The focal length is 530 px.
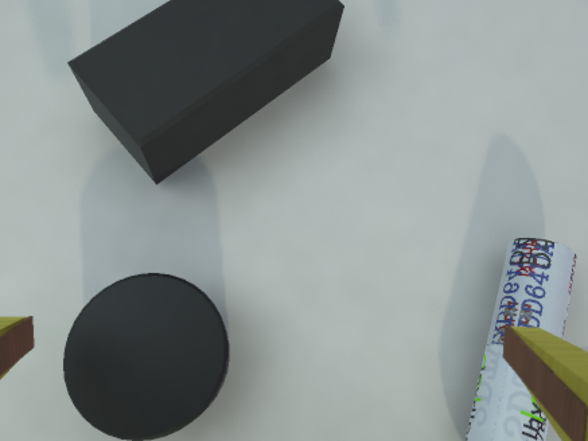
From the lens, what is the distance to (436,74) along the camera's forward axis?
0.207 m

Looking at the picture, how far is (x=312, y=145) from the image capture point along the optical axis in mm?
193

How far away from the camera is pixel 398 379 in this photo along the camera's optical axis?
173 mm

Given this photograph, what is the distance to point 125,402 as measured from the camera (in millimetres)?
142

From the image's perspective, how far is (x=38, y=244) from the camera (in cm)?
17.4

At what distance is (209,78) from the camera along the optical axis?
0.159 metres

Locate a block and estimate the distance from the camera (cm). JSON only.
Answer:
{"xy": [210, 58], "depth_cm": 16.1}

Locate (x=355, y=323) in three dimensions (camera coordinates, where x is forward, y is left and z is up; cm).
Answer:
(17.6, -2.0, -3.4)

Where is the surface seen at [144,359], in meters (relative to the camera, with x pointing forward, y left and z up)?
(0.145, 0.040, -0.037)

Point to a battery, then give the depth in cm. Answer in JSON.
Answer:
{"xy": [501, 394], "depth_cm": 15.6}

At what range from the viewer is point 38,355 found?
0.541 feet

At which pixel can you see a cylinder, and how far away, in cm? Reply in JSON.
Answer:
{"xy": [145, 356], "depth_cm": 14.5}

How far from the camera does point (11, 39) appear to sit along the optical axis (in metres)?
0.194
